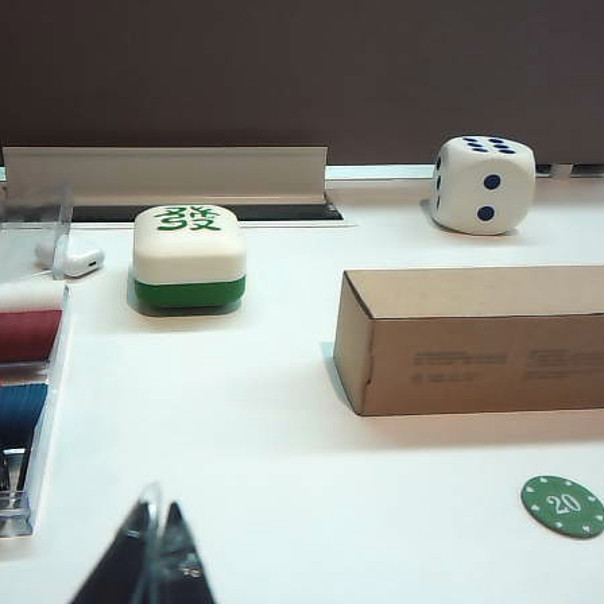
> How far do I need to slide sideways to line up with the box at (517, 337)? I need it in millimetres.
Right 179 mm
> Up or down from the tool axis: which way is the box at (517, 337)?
Down
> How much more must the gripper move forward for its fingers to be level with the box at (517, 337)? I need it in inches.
9.0 in
